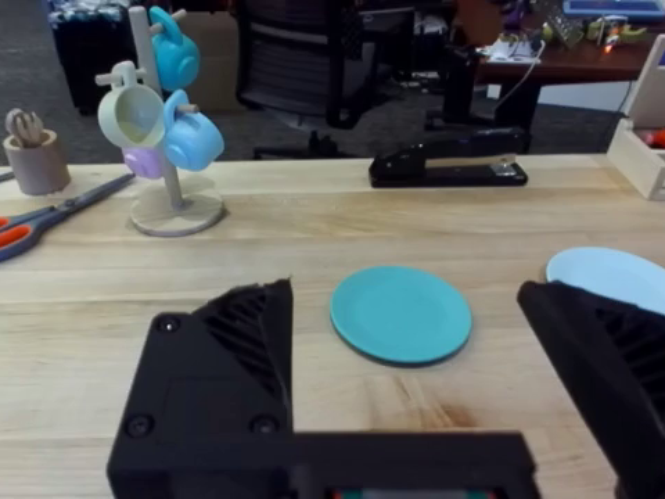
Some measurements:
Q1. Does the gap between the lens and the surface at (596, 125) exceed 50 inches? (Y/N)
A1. Y

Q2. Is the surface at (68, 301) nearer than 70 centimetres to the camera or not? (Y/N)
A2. Y

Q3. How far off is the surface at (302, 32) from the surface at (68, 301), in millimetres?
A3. About 1675 millimetres apart.

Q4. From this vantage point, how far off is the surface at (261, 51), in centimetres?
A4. The surface at (261, 51) sits about 199.0 centimetres away.

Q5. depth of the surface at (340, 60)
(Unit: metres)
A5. Roughly 1.861 metres.

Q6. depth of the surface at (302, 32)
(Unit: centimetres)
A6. 186.8 centimetres, roughly.

